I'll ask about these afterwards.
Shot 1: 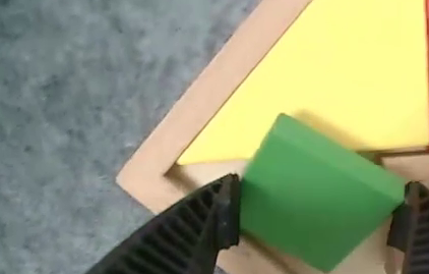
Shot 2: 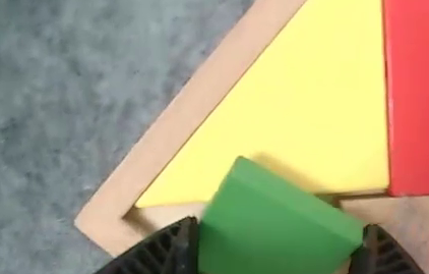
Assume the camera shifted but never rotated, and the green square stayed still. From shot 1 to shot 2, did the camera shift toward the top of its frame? Yes.
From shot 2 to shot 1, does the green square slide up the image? Yes.
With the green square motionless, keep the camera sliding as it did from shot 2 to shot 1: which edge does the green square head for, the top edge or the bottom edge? The top edge.
